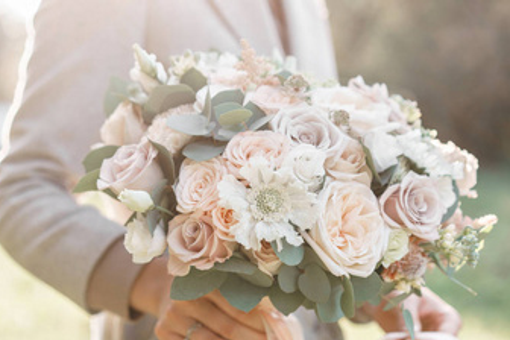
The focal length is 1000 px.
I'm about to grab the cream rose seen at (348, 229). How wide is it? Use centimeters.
About 7.4 centimeters.
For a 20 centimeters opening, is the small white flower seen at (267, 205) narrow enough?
yep
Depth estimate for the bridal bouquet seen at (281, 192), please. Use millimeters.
It's about 770 millimeters away.
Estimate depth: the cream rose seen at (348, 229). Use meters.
Depth: 0.789 meters.
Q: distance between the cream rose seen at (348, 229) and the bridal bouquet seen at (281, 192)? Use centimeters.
About 6.5 centimeters.
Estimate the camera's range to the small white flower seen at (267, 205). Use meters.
About 0.767 meters.
